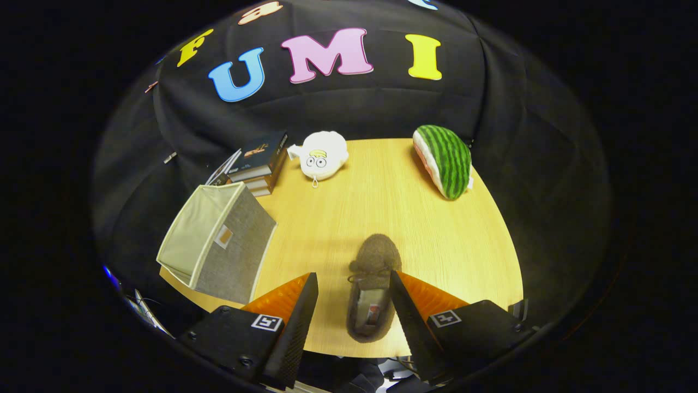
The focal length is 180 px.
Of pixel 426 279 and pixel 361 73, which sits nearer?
pixel 426 279

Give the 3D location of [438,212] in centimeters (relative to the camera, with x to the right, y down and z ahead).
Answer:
(20.8, 2.6, 41.0)

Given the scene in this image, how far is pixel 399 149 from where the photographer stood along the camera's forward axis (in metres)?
0.645

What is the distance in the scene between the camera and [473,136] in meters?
0.779

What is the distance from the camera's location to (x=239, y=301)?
0.269 meters

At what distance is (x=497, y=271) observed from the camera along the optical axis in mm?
268

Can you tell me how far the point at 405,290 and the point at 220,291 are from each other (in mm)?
337

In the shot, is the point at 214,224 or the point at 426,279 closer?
the point at 426,279

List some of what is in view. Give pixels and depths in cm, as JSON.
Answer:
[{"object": "table", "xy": [436, 240], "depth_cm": 35.7}]

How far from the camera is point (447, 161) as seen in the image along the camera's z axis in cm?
39.0

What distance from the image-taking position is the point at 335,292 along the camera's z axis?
31.0cm

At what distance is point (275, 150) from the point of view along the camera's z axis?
0.526m

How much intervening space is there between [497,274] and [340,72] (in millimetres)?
931

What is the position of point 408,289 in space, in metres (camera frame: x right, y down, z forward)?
(0.038, 0.070, 0.110)

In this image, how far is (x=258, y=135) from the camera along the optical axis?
761 mm

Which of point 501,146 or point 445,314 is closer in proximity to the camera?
point 445,314

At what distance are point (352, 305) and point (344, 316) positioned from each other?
5.7 centimetres

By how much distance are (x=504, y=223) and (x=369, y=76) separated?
785 millimetres
